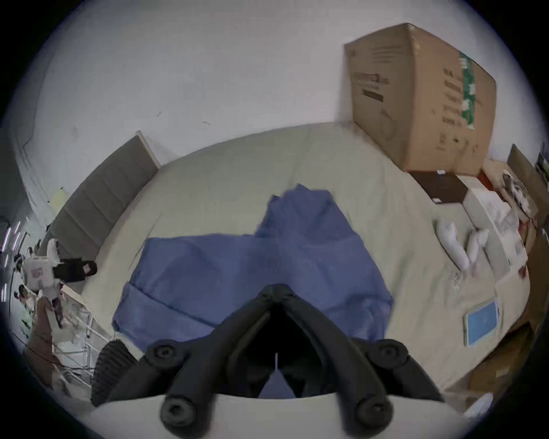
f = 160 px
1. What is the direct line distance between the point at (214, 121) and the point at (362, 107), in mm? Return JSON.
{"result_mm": 883}
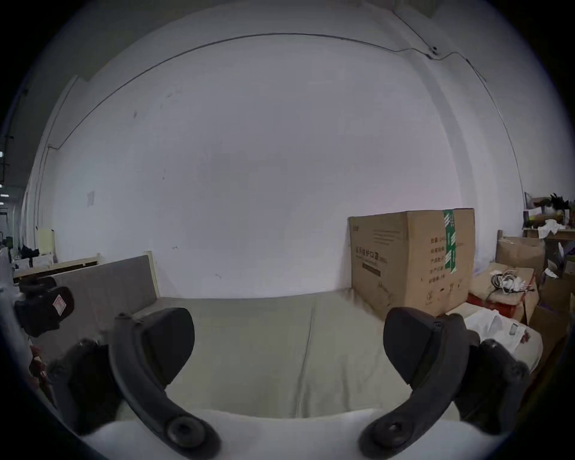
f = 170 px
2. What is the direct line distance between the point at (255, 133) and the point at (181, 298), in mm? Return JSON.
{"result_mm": 1338}
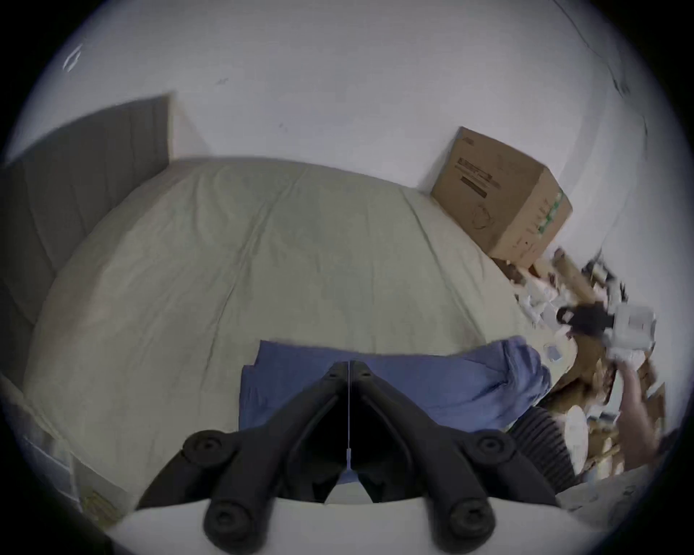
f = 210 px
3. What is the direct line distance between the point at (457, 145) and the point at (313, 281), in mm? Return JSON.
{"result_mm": 1191}
